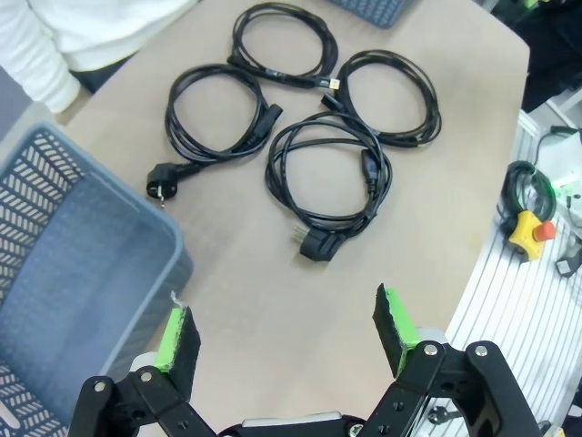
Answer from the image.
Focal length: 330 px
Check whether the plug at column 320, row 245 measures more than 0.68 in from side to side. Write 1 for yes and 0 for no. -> 1
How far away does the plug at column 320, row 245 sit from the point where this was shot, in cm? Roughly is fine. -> 36
